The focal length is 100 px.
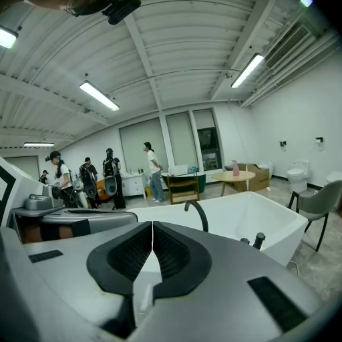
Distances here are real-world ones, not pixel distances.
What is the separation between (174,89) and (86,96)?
6.918 feet

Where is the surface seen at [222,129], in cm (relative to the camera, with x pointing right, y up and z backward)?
(166.4, 130.5, -302.7)

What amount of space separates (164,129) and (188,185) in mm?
1885

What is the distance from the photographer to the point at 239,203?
3.217 feet

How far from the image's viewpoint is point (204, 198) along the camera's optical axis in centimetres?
236.2

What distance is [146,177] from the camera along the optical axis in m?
3.265

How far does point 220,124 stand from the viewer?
118.58 inches

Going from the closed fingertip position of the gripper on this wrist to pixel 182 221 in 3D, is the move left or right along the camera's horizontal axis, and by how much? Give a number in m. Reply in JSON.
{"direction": "right", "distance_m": 0.154}

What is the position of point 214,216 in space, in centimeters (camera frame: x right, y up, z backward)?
(45.9, -47.2, -98.5)

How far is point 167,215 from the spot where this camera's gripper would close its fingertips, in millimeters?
986

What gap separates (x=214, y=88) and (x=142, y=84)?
191.6 centimetres

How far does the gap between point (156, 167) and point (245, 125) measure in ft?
10.820

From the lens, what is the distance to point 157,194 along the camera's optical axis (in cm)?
250.2

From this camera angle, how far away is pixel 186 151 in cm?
325.2

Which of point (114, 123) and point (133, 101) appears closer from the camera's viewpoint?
point (133, 101)

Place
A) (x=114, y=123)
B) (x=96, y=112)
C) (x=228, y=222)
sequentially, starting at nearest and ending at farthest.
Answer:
(x=228, y=222), (x=96, y=112), (x=114, y=123)

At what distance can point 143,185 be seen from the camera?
295.1 centimetres

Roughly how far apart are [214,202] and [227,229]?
35.6 cm

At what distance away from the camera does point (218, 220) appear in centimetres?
98.0

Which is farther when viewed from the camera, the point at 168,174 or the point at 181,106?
the point at 181,106

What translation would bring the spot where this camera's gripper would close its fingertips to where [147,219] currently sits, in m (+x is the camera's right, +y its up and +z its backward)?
(-0.216, -0.458, -0.877)

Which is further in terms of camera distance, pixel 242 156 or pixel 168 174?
pixel 242 156

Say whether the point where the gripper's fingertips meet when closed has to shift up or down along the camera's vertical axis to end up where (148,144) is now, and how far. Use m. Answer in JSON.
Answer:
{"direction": "up", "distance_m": 0.708}

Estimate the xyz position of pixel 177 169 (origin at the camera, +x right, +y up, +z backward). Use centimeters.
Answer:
(14.3, 3.7, -226.8)

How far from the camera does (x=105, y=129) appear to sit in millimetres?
3045

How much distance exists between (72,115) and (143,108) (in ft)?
6.905

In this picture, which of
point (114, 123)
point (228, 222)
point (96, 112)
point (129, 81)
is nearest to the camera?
point (228, 222)
